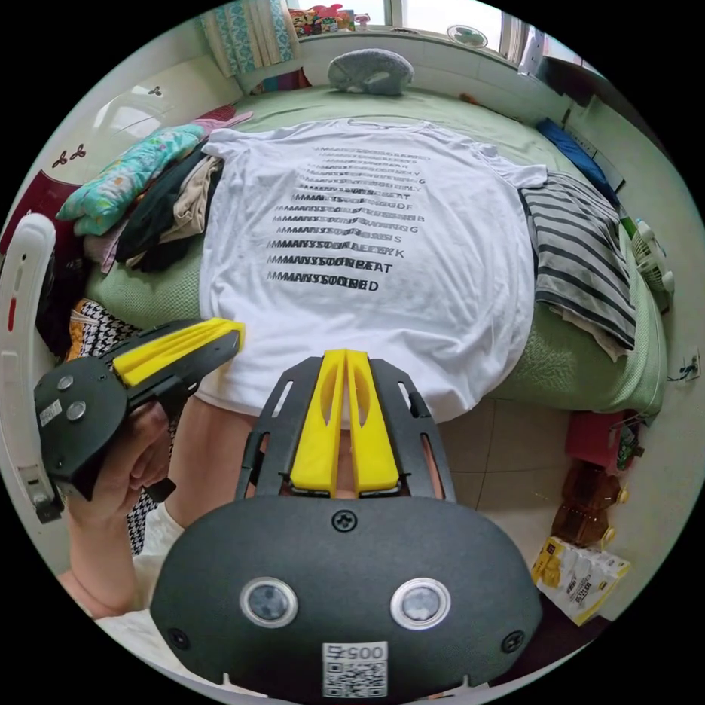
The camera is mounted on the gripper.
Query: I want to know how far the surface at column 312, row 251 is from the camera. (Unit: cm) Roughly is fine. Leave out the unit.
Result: 30
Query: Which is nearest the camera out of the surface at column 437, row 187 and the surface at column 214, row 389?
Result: surface at column 214, row 389
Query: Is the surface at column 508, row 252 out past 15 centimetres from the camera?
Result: yes
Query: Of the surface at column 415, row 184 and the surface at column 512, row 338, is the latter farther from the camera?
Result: no
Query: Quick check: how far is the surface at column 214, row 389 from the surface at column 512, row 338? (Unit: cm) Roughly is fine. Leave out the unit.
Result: 40
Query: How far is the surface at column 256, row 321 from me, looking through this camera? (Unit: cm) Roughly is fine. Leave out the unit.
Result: 29
